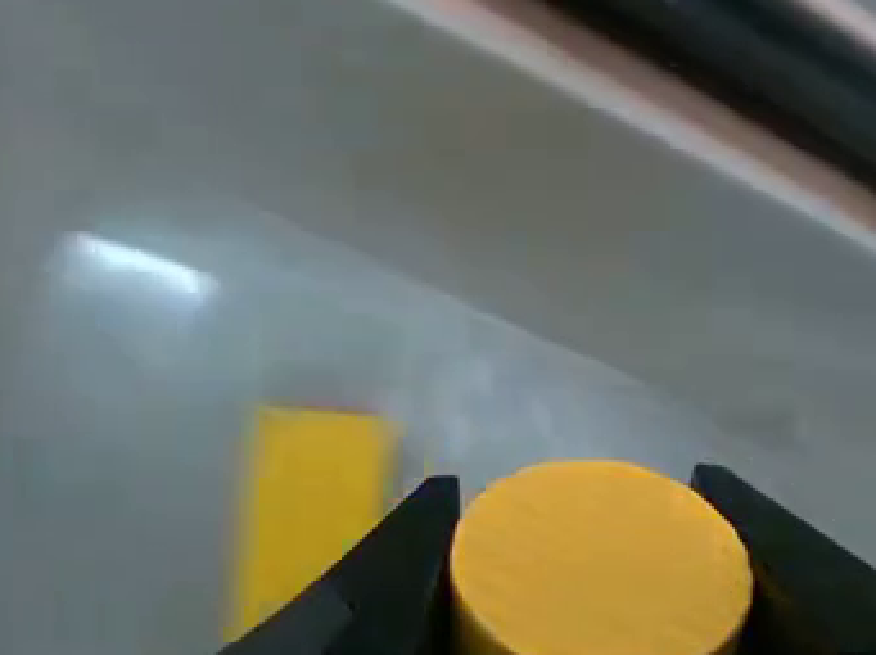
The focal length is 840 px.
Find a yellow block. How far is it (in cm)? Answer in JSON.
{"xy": [306, 543], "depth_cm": 14.6}
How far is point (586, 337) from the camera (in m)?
0.177
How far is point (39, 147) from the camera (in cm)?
16.2
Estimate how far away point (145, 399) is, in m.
0.161
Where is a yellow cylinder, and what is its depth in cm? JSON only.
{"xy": [599, 594], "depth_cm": 7.5}
